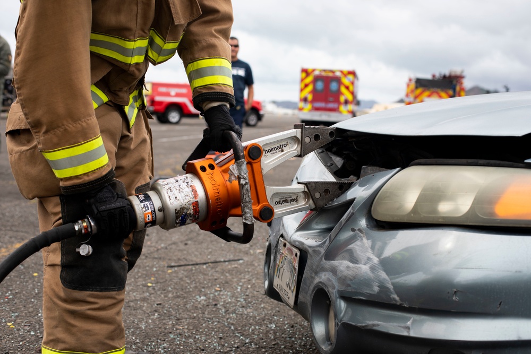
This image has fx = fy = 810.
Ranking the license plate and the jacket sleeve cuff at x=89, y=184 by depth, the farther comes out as the license plate.
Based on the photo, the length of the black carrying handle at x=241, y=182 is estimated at 0.31 m.
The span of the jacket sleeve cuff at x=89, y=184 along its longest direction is 0.14 m.
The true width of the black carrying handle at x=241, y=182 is 0.18 m.
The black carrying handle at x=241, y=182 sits 2.20 m from the camera.
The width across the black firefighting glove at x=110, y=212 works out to 0.15 m.
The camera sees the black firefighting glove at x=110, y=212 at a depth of 2.10 m.
